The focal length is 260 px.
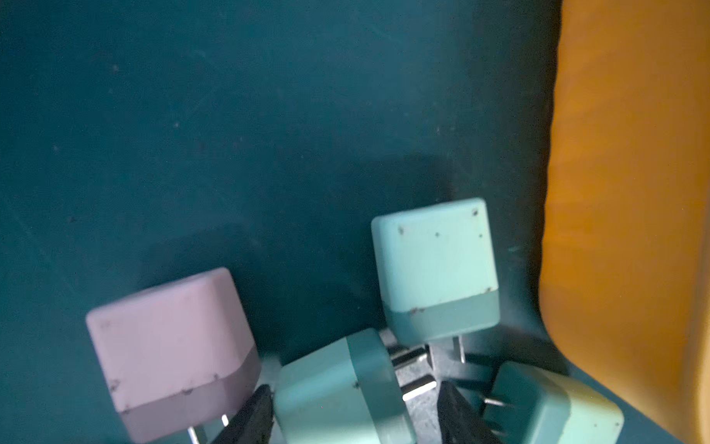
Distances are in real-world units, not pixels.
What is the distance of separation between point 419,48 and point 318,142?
0.054 meters

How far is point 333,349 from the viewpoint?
100 mm

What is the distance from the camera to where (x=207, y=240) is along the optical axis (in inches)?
4.13

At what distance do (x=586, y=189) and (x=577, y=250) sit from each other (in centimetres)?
2.1

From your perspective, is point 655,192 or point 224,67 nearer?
point 655,192

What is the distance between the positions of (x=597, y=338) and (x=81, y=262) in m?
0.189

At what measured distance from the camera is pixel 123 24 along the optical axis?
96 mm

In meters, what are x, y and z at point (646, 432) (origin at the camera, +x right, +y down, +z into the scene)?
(0.165, 0.111, 0.140)

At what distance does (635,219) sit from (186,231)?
0.493ft

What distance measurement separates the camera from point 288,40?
0.102m

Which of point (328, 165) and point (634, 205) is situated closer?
point (634, 205)

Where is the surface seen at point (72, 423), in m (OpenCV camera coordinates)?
(-0.118, 0.079, 0.105)

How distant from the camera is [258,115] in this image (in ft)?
0.338

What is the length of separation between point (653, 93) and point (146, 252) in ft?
0.565

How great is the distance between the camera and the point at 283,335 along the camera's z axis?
111mm

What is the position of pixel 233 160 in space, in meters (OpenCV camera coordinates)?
(-0.048, -0.022, 0.103)

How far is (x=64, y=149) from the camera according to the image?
9.7 cm

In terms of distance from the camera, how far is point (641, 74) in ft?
0.246

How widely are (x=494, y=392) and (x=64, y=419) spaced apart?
18.9 cm

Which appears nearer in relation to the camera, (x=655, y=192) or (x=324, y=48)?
(x=655, y=192)

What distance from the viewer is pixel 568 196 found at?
0.331 feet
